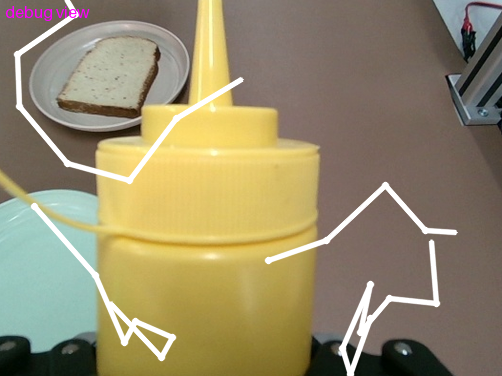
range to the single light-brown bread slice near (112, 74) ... 472 mm
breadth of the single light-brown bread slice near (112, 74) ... 109 mm
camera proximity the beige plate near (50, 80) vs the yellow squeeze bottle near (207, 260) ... the yellow squeeze bottle
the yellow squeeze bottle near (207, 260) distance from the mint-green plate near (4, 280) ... 340 mm
